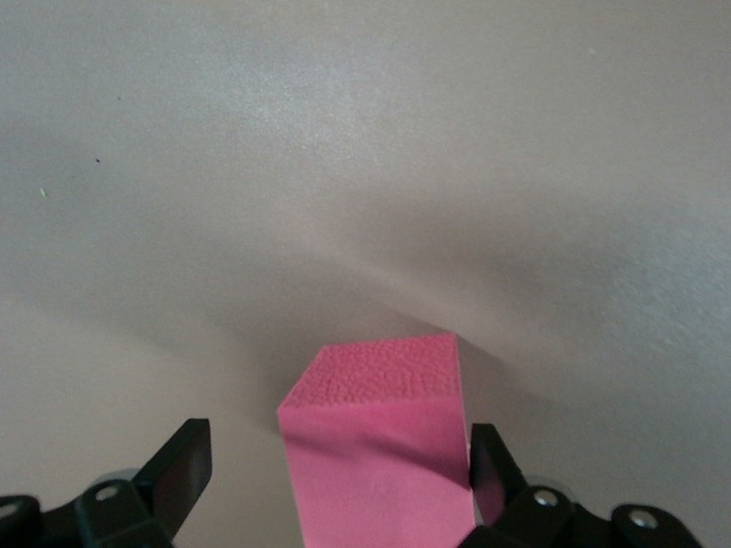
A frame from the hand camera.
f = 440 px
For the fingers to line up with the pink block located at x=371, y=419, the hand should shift 1.1 centimetres to the right.
